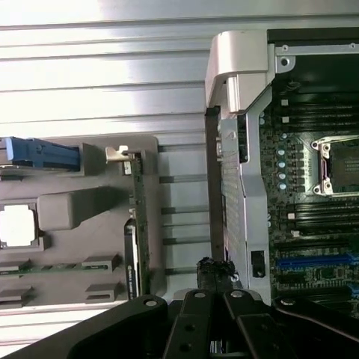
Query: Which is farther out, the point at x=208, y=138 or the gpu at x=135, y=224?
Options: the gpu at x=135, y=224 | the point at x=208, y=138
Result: the point at x=208, y=138
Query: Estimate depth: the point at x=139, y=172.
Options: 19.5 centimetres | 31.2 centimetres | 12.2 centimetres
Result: 31.2 centimetres
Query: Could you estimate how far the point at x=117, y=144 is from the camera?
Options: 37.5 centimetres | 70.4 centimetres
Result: 37.5 centimetres
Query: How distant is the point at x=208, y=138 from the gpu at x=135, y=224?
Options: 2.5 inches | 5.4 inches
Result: 5.4 inches
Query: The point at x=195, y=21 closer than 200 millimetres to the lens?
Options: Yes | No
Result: No
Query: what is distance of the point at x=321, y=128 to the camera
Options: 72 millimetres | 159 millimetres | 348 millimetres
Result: 348 millimetres
